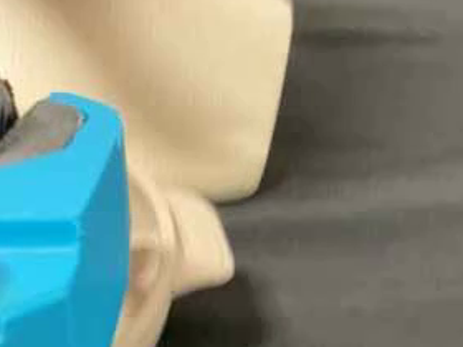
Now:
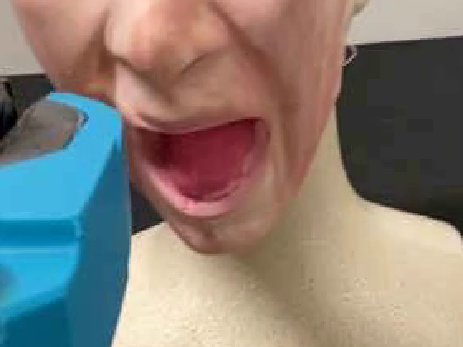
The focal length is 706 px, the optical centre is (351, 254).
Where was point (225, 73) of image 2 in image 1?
out of view
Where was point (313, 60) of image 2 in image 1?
out of view
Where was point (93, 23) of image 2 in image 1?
out of view
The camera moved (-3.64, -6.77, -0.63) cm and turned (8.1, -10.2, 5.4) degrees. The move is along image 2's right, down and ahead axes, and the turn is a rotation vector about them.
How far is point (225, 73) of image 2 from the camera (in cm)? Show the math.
In image 1: out of view, so can't triangulate
Estimated depth: about 22.0 cm
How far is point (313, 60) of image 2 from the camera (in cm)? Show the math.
In image 1: out of view, so can't triangulate
Estimated depth: about 23.7 cm
